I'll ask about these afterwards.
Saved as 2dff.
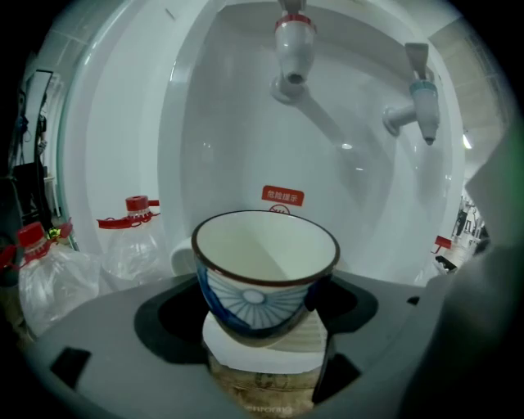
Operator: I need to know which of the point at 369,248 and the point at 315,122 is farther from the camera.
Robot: point at 369,248
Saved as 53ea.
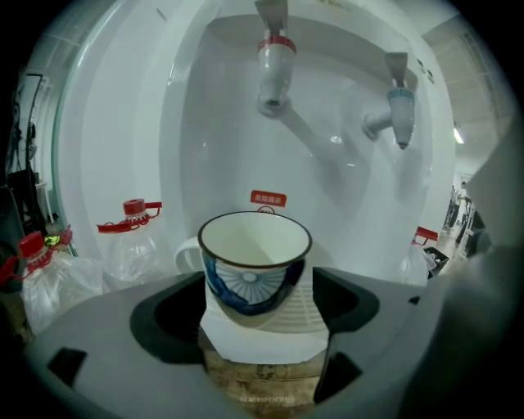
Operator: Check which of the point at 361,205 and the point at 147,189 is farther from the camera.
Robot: point at 147,189
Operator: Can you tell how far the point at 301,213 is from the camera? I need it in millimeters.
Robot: 119
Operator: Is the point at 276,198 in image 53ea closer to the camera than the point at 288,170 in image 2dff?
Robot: no
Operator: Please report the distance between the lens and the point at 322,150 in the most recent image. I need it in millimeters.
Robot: 102
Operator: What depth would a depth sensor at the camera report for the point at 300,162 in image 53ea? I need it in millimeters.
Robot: 105
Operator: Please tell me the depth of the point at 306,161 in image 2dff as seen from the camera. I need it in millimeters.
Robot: 90
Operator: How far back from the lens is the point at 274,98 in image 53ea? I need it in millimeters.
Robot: 87
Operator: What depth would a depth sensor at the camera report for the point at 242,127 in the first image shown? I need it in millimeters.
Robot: 86
